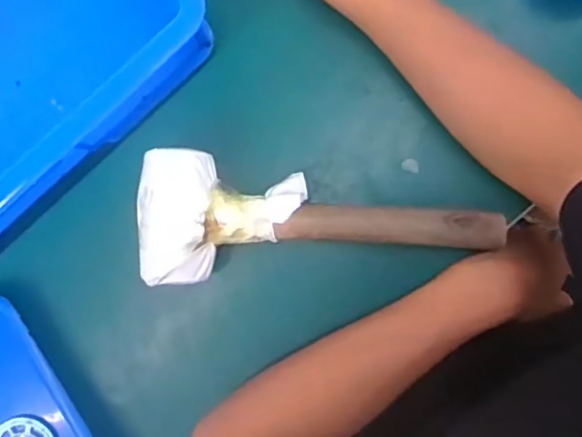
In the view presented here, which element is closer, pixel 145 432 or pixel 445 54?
pixel 445 54

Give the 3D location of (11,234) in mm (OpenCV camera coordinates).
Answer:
(-238, 13, 507)

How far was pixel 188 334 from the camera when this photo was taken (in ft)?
1.657

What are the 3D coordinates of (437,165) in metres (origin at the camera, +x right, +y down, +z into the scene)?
(0.121, -0.044, 0.490)

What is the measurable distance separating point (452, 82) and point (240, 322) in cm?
25.8

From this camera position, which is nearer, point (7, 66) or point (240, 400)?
point (240, 400)

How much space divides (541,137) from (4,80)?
435mm

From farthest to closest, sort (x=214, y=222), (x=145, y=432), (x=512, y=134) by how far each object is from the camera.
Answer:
(x=145, y=432) → (x=214, y=222) → (x=512, y=134)

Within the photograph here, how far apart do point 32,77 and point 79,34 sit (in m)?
0.057

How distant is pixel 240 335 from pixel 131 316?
0.306 feet

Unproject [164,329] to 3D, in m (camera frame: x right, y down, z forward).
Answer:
(-0.107, 0.094, 0.504)

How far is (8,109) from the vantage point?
51.5 cm

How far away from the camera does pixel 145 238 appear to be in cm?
44.9

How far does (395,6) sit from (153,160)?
0.209 m

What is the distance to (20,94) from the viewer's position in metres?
0.511

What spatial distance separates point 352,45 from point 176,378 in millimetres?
313

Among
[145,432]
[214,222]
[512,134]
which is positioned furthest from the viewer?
[145,432]

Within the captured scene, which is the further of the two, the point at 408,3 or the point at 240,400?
the point at 240,400

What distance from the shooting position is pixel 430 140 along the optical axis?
487mm

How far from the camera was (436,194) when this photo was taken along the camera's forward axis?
0.493 metres

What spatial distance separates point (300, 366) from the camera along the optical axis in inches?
18.60

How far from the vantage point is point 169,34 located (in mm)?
415

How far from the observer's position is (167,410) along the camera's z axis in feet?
1.658
